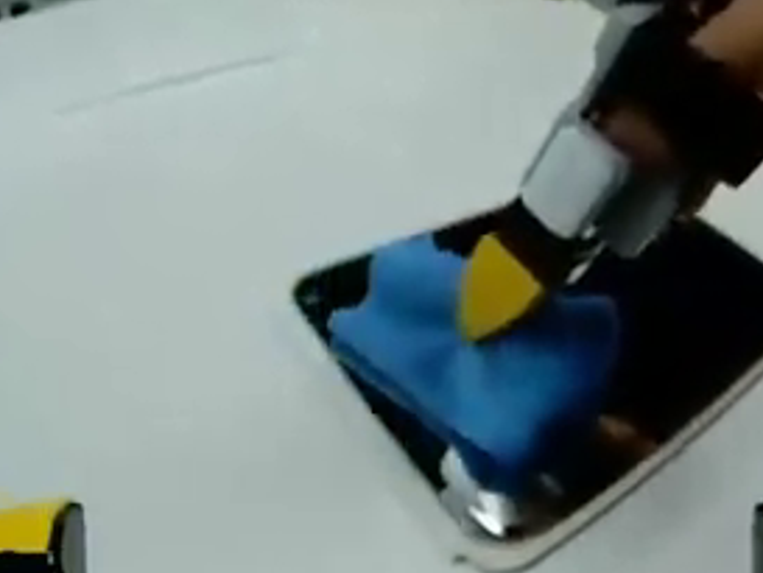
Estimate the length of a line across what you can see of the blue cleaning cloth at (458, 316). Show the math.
Actual span ≈ 10.7 cm
Edges: (380, 249), (586, 426)
Apparent span = √((586 − 380)² + (426 − 249)²) = 272 px
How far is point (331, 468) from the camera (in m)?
0.201
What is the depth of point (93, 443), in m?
0.202
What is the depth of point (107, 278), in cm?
28.4
